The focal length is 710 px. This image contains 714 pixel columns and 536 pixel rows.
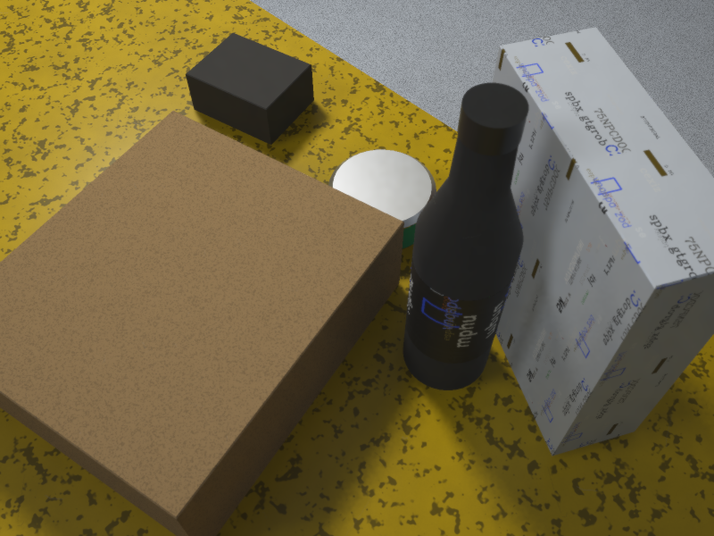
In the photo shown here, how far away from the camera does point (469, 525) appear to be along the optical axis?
437 millimetres

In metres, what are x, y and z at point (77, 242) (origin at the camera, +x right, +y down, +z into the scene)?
(-0.186, -0.017, 0.470)

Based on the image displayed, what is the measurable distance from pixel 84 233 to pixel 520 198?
0.936 ft

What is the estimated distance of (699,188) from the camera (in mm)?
333

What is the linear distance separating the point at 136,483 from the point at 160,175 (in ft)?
0.73

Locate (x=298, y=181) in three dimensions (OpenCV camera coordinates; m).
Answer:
(-0.041, -0.061, 0.500)

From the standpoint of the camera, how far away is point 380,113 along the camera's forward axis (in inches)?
25.56

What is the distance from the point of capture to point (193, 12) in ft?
2.42

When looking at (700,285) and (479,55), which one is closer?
(700,285)

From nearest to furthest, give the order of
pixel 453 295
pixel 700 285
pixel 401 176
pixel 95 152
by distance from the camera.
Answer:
pixel 700 285
pixel 453 295
pixel 401 176
pixel 95 152

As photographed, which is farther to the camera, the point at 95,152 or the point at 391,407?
the point at 95,152

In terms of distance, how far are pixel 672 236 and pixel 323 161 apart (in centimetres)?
35.3

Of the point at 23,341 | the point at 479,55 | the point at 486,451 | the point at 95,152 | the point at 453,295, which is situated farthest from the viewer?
the point at 479,55

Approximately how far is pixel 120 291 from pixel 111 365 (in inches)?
2.06

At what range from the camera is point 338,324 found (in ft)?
1.50

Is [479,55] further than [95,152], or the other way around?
[479,55]

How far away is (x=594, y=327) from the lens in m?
0.36

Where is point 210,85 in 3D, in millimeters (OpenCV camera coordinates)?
(-127, -157, 611)

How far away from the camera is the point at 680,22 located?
1842mm

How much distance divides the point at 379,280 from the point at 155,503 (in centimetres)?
20.6

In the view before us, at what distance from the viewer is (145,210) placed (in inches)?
19.12

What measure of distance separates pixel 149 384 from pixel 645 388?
285 mm

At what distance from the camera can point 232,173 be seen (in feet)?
1.66
